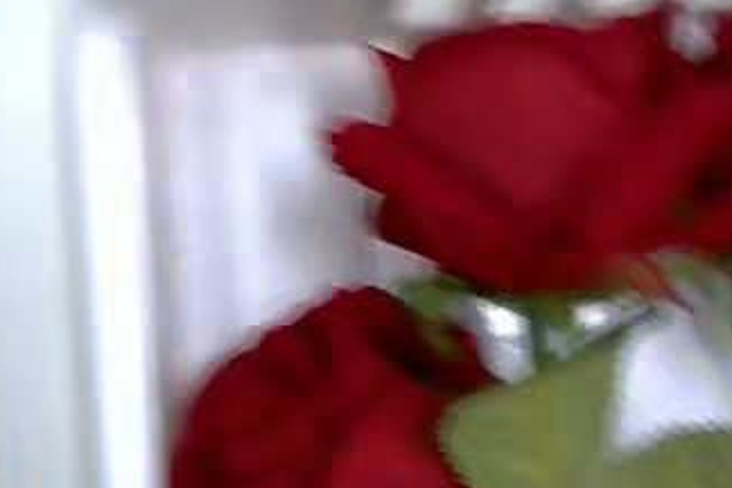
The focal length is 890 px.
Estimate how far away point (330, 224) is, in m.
0.247
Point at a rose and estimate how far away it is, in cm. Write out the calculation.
Location: (498, 159)
Endpoints: (529, 22), (547, 291)
Apparent size = √((547 - 529)² + (291 - 22)²) = 270 px
Real size ≈ 5.8 cm
Distance from the camera = focal length · real size / apparent size = 890 · 5.8 / 270 = 19.1 cm
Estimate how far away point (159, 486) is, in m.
0.204
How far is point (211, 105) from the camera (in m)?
0.252
